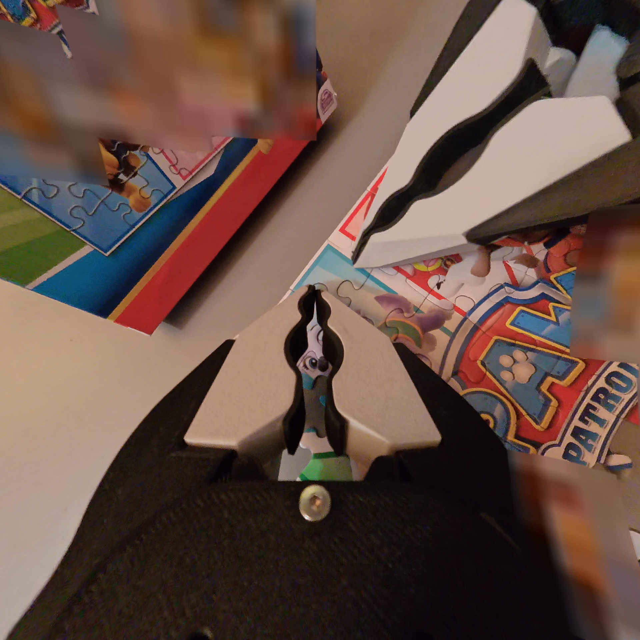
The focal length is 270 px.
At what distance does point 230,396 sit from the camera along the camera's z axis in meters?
0.076

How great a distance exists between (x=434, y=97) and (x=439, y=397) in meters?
0.109

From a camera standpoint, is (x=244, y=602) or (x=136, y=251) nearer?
(x=244, y=602)

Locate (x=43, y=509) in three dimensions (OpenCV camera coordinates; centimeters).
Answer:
(-16.0, 10.9, 15.5)

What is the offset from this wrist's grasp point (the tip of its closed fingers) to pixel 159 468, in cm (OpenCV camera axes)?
(-3.5, 4.7, -9.4)

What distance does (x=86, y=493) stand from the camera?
0.502 ft

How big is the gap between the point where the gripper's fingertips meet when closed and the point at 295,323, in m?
0.051

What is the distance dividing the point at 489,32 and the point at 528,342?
0.122 meters

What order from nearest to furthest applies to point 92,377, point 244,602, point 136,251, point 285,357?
point 244,602
point 285,357
point 136,251
point 92,377

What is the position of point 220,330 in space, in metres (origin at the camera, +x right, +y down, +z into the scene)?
(-0.060, 0.007, 0.162)

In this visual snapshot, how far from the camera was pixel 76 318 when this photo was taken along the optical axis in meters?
0.182

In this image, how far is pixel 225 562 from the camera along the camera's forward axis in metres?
0.043

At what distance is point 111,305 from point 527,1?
192 millimetres

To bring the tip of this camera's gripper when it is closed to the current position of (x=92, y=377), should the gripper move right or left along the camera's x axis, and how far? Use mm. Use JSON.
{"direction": "left", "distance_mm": 144}

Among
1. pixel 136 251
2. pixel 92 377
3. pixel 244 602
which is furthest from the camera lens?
pixel 92 377

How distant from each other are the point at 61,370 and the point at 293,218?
180 mm

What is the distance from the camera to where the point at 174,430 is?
67mm

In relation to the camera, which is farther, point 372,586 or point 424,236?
point 424,236

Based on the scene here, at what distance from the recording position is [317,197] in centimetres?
17.1

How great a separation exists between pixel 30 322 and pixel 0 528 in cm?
12.5

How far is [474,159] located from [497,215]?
0.163 feet

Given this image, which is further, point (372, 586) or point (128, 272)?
point (128, 272)

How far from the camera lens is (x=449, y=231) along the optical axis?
9.6cm

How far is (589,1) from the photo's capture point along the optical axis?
7.1 cm

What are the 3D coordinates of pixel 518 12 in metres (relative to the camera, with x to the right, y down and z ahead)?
(0.059, -0.091, 0.079)

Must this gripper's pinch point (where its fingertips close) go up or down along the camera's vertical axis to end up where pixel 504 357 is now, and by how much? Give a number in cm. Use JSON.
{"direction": "down", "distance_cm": 3.3}

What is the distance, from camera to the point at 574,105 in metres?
0.069
